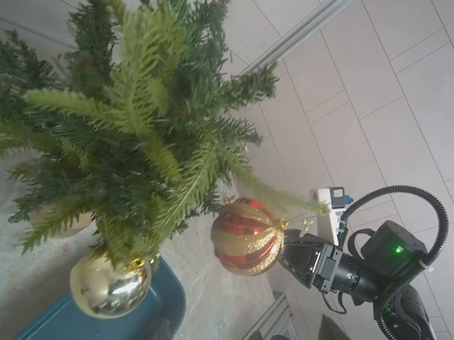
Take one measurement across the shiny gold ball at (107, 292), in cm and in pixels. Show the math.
Actual span ~ 4.0 cm
Opposite edges: (103, 319), (112, 264)
Span in the image = sqrt((112 - 103)**2 + (319 - 264)**2) = 56 px
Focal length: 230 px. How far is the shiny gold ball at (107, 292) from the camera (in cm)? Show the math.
Distance = focal length * actual span / span in the image = 230 * 4.0 / 56 = 16.4 cm
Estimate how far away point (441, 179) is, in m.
0.616
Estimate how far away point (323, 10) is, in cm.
69.2
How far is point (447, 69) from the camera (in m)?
0.591
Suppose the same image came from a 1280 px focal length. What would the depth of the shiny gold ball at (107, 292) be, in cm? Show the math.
Distance = focal length * actual span / span in the image = 1280 * 4.0 / 56 = 91.4 cm
